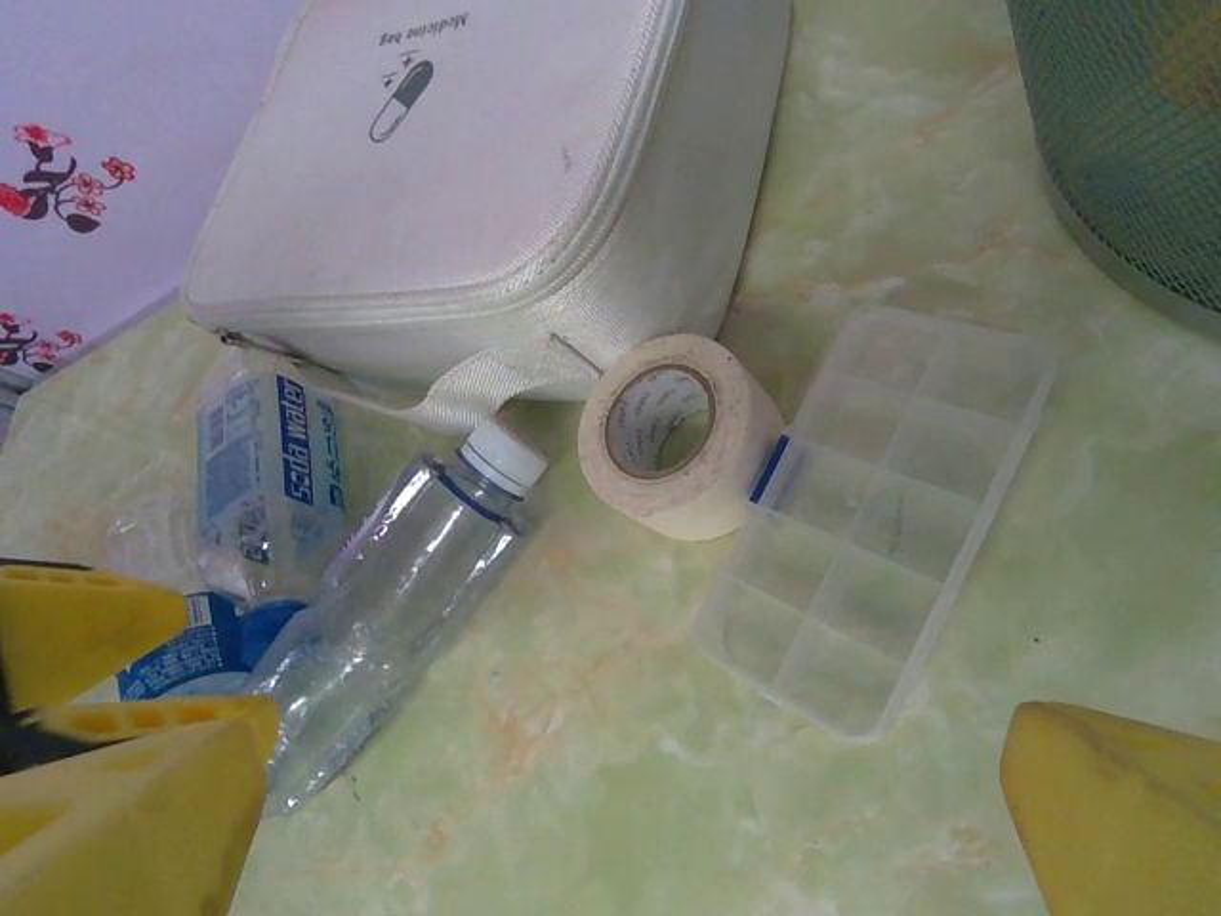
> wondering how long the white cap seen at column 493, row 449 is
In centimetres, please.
3.1 cm
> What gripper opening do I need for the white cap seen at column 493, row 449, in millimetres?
19 mm
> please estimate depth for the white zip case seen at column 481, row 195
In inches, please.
10.0 in
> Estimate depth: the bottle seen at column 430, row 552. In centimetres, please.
27.5 cm
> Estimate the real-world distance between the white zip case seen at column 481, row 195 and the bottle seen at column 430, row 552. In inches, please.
5.1 in
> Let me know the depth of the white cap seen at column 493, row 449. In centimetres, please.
28.4 cm
